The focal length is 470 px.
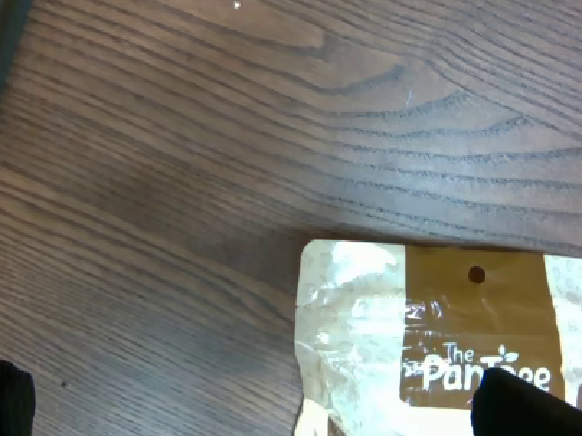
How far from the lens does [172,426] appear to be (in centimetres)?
24.4

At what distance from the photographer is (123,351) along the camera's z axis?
9.44 inches

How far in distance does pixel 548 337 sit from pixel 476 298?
0.035m

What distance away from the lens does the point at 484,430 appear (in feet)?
0.310

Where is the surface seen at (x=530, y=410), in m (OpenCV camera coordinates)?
(0.039, 0.032, 0.080)

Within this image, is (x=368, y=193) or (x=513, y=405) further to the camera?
(x=368, y=193)

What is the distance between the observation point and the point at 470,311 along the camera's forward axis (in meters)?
0.199

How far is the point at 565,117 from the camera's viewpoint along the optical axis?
0.231 meters

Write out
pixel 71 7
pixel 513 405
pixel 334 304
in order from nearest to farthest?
pixel 513 405 → pixel 334 304 → pixel 71 7

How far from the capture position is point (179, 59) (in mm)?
225

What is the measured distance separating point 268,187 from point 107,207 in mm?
83

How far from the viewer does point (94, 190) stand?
0.231m

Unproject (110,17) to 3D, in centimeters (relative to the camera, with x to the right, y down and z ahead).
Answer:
(-8.9, -9.8, 22.3)

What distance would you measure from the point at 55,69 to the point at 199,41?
0.074 meters

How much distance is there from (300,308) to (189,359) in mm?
82

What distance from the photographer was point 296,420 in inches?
9.62

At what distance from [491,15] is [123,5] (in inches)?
6.87

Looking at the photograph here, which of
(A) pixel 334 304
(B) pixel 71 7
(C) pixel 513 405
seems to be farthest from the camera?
(B) pixel 71 7

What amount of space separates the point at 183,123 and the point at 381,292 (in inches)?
4.85

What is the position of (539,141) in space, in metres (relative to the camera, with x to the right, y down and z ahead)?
(0.116, -0.036, 0.231)

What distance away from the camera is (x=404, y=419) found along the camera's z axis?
0.656 feet

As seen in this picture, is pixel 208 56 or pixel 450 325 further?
pixel 208 56

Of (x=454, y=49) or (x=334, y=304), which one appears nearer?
(x=334, y=304)
